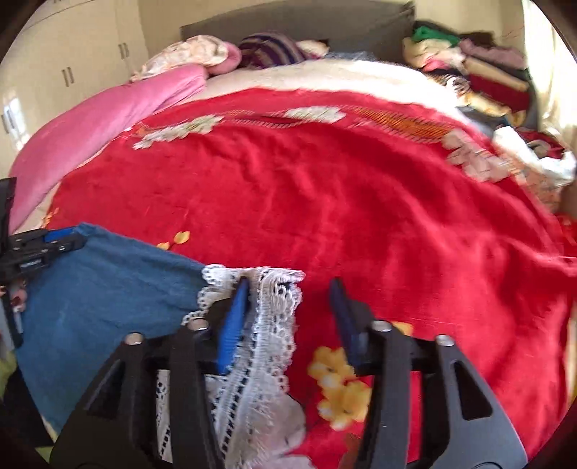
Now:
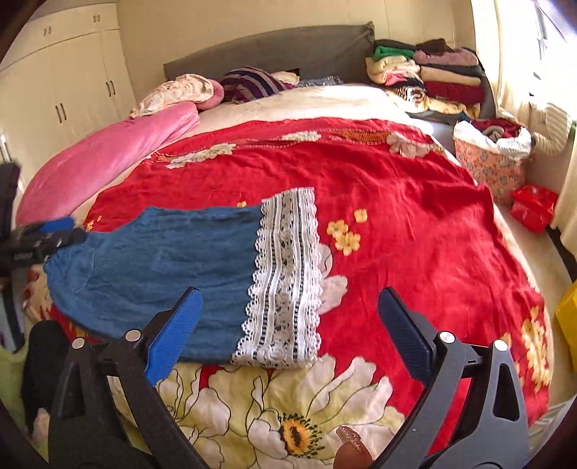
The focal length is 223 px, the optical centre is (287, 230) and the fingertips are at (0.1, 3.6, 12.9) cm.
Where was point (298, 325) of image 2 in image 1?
out of view
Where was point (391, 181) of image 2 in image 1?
[461, 236]
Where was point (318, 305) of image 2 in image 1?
out of view
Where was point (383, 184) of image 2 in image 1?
[449, 244]
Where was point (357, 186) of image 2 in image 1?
[400, 243]
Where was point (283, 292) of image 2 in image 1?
out of view
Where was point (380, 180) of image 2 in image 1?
[443, 230]
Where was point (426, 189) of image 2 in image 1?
[511, 260]
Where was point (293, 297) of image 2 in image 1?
out of view
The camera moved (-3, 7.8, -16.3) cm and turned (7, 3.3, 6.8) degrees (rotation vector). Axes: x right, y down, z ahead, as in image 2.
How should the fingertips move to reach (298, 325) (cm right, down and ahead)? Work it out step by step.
Same point in image 1: out of view, so can't triangulate
Estimated depth ≈ 16.0 cm
Right of the camera ≈ 0.8 cm
Down from the camera ≈ 7.3 cm
From the fingertips = (right, down, depth) − fingertips = (0.8, 7.3, 16.0) − (0.1, 3.6, 12.9) = (0.7, 3.7, 3.1) cm
Would the fingertips close on that exact spot? no
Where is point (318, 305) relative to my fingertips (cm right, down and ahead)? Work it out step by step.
Same point in image 1: out of view, so can't triangulate
Estimated depth ≈ 18.5 cm
Right of the camera ≈ 2.6 cm
Down from the camera ≈ 6.5 cm
From the fingertips = (right, down, depth) − fingertips = (2.6, 6.5, 18.5) − (0.1, 3.6, 12.9) = (2.5, 2.9, 5.6) cm
Would the fingertips close on that exact spot? no
